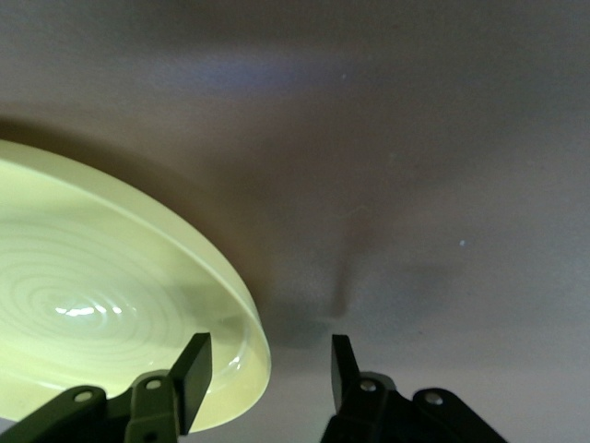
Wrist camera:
Point (x=207, y=407) lies at roughly 185 mm from the camera.
In camera coordinates, point (x=483, y=53) has a depth of 86 mm.
The Euclidean distance from point (x=387, y=312) to point (x=207, y=407) measures 108 mm.
As far as I can tell, point (x=475, y=391) is 191 mm from the camera.
Point (x=29, y=266) lies at roughly 135 mm from the camera.
Of point (x=387, y=312) and point (x=113, y=354), the lower depth value goes to point (x=387, y=312).
Point (x=29, y=266) and point (x=483, y=53) sit about 166 mm from each other.
